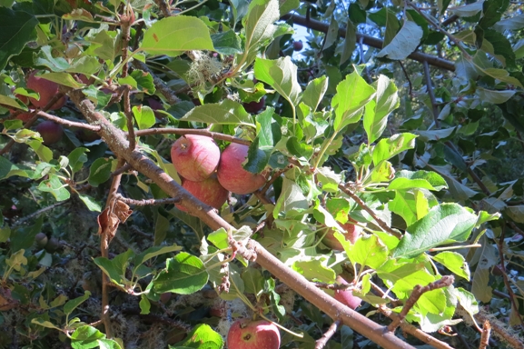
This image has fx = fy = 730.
The estimated length of the small branch stub seen at <417, 296> is 74 mm.
The estimated length of the green leaf seen at <437, 230> is 91 mm.
Measured across, the small branch stub seen at <417, 296> comes to 10 mm.
The apple cluster seen at <212, 169> has a width of 121 mm.
